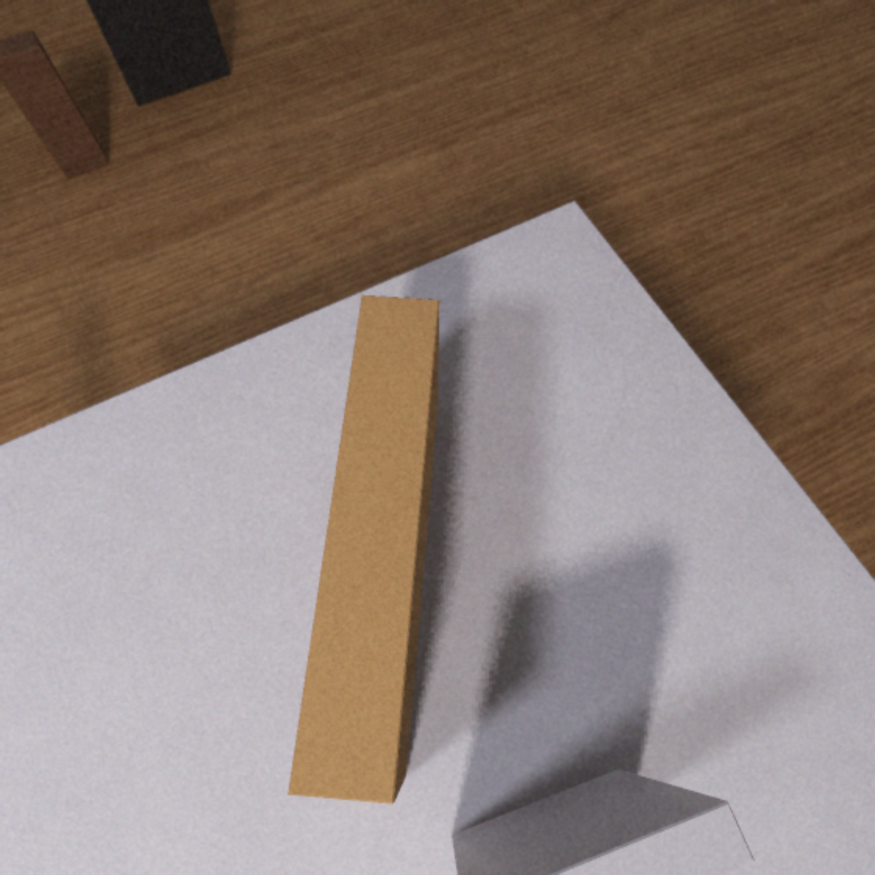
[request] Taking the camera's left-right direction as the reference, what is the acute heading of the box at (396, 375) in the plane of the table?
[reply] 86°
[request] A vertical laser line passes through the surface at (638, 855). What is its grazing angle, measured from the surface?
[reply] 90°
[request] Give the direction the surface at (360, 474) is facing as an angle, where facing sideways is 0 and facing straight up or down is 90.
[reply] 90°
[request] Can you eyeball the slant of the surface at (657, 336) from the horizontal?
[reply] 0°
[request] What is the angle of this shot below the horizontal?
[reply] 67°
